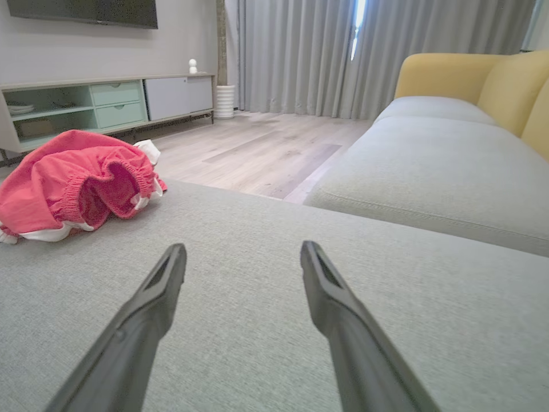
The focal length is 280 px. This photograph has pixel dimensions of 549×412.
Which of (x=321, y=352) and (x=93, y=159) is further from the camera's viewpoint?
(x=93, y=159)

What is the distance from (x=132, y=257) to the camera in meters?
0.288

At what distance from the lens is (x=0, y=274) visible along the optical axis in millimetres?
257

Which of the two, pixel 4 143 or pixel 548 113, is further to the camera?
pixel 4 143

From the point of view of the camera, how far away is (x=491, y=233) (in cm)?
50.3

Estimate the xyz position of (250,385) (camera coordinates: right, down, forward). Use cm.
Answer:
(-1.5, 11.8, 17.5)

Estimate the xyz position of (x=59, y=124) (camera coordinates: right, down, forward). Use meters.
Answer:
(-1.547, -0.597, 1.881)

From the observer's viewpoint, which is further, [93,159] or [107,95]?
[107,95]

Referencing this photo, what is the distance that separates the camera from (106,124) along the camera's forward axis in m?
1.966

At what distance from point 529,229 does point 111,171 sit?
25.35 inches

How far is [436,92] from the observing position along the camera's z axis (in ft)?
8.063

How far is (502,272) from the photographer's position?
30.9cm

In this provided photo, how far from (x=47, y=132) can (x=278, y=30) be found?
288.8 cm

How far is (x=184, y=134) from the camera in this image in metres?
2.678

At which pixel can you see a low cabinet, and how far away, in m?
(90, 106), 1.855 m

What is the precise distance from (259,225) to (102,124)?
2.090m

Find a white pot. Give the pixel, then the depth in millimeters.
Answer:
(225, 101), 3328 millimeters

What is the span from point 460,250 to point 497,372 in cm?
17.7

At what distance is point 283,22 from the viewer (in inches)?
138.70
